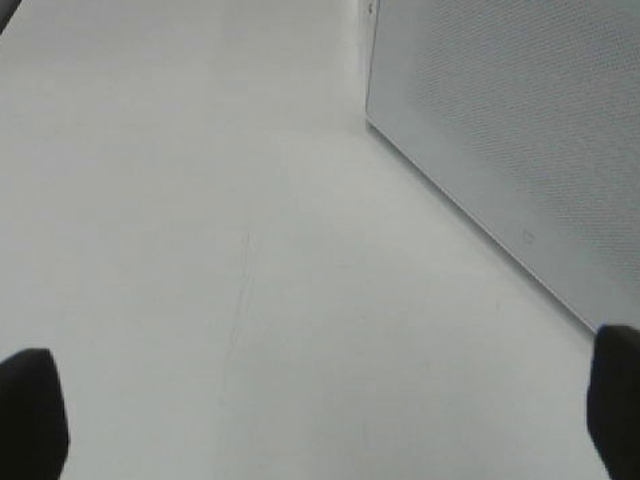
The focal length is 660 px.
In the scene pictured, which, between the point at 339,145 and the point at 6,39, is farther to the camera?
the point at 6,39

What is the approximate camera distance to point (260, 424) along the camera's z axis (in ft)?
1.34

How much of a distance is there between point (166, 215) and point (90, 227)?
5.7 cm

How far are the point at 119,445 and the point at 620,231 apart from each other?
31.8 centimetres

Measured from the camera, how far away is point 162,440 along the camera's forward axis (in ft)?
1.32

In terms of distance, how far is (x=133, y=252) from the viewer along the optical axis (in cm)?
49.4

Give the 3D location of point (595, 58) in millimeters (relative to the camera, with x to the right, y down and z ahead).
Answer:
(144, -95, 343)

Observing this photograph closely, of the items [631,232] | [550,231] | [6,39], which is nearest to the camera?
[631,232]

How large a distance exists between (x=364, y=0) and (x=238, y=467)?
52.5 cm

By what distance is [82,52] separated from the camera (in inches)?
25.74

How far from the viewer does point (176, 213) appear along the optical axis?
519mm

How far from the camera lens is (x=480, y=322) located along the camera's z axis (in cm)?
45.8

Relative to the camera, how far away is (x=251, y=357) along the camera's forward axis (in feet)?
1.44

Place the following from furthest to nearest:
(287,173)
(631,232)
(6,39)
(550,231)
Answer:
(6,39) → (287,173) → (550,231) → (631,232)

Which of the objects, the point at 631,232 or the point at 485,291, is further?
the point at 485,291

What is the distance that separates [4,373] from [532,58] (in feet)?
1.14

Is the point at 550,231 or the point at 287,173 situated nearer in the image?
the point at 550,231

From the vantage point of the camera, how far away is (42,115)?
592mm

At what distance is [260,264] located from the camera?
48.8 centimetres

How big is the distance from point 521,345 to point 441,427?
8.4cm

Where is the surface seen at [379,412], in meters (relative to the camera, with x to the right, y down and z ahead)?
(0.037, 0.107, 0.415)

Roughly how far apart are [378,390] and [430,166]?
7.52 inches

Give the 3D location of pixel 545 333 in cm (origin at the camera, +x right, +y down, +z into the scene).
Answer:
(15.4, 6.4, 45.3)
